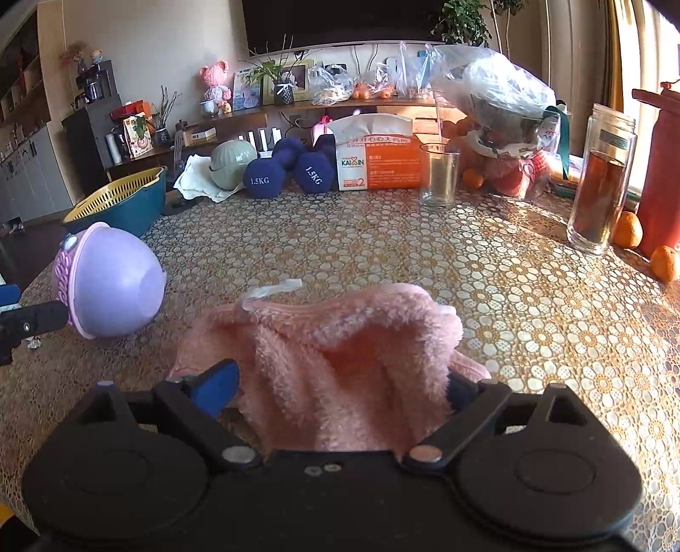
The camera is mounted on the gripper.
<question>Find a bowl and give the pixel.</question>
<answer><115, 285></answer>
